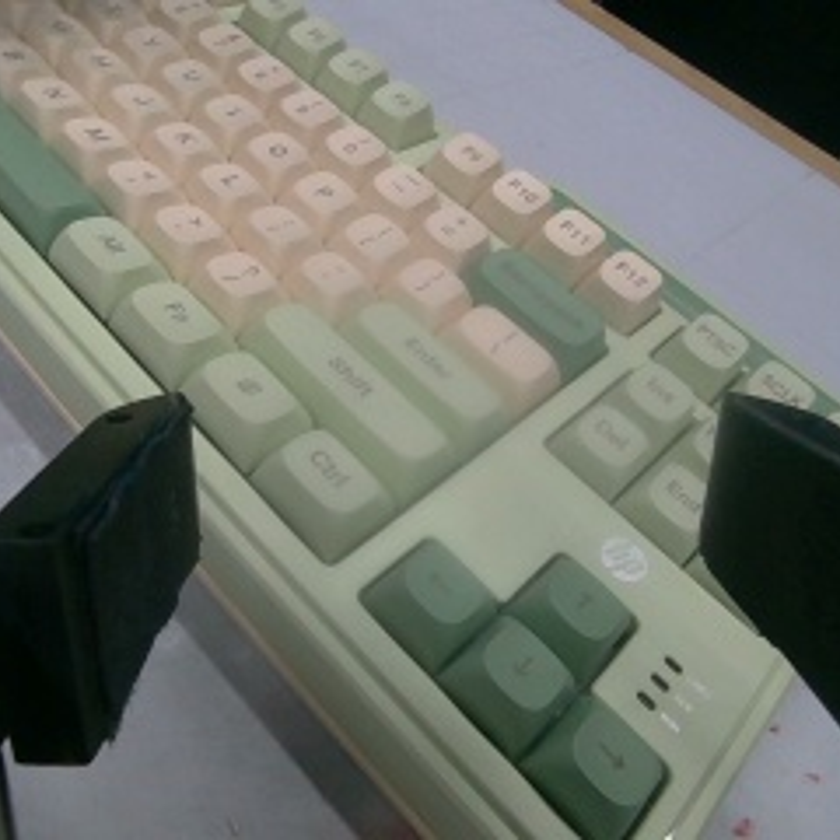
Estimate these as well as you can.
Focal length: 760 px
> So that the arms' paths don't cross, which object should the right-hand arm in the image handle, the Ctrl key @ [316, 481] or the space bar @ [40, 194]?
the Ctrl key
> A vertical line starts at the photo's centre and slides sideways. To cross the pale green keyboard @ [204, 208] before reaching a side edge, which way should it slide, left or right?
left
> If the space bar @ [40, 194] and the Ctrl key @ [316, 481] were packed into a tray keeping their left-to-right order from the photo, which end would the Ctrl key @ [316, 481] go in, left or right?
right
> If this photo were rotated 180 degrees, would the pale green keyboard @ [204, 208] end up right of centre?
yes
